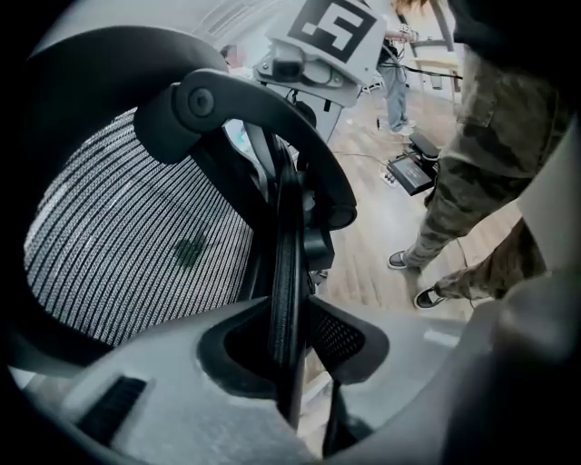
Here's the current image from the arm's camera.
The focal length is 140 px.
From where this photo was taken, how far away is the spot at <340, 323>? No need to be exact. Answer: About 7 centimetres
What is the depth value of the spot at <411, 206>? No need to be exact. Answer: About 78 centimetres
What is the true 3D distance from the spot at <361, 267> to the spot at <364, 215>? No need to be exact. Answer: About 40 centimetres
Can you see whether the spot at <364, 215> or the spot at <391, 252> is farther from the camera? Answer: The spot at <364, 215>
